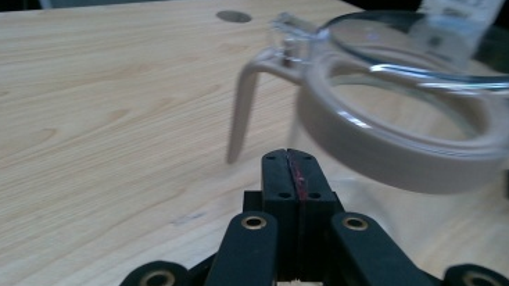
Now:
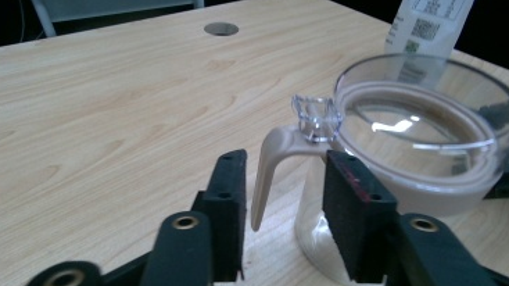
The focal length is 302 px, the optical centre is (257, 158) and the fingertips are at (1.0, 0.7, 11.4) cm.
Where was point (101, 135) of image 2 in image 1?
[105, 103]
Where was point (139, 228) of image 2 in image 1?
[142, 198]
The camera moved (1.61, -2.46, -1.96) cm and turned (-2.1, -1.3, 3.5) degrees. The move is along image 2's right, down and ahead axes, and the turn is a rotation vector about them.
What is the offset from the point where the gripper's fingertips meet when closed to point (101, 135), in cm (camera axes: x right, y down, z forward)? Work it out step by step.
Match in image 1: (105, 103)
Lens distortion: small
Corrected for the turn = (105, 103) rotated by (2.1, 1.3, -3.5) degrees = (109, 101)
Shift in y = 101 − 135 = -34 px
Pixels from centre = 101 − 158 = -57 px
Depth = (focal length × move down − pixels from centre × move ahead) ÷ shift = (302 × (-2.46) − (-57) × (-1.96)) ÷ (-34) = (-742.92 − 111.72) ÷ (-34) = -854.64 ÷ (-34) = 25.1 cm
Right of the camera = (x − centre x) × depth ÷ focal length = (101 − 257) × 25.1 ÷ 302 = -13.0 cm
Down from the camera = (y − centre y) × depth ÷ focal length = (135 − 158) × 25.1 ÷ 302 = -1.9 cm
From the fingertips = (right, down, depth) − fingertips = (-13.0, -1.9, 25.1) − (1.0, 0.7, 11.4) = (-14.0, -2.6, 13.7) cm
Between the fingers? no
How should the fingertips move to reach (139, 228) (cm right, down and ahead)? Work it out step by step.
Match in image 1: (142, 198)
Lens distortion: small
Corrected for the turn = (142, 198) rotated by (2.1, 1.3, -3.5) degrees = (153, 193)
Shift in y = 193 − 228 = -35 px
Pixels from centre = 193 − 158 = 35 px
Depth = (focal length × move down − pixels from centre × move ahead) ÷ shift = (302 × (-2.46) − 35 × (-1.96)) ÷ (-35) = (-742.92 − (-68.6)) ÷ (-35) = -674.32 ÷ (-35) = 19.3 cm
Right of the camera = (x − centre x) × depth ÷ focal length = (139 − 257) × 19.3 ÷ 302 = -7.5 cm
Down from the camera = (y − centre y) × depth ÷ focal length = (228 − 158) × 19.3 ÷ 302 = 4.5 cm
From the fingertips = (right, down, depth) − fingertips = (-7.5, 4.5, 19.3) − (1.0, 0.7, 11.4) = (-8.5, 3.8, 7.9) cm
Between the fingers? no
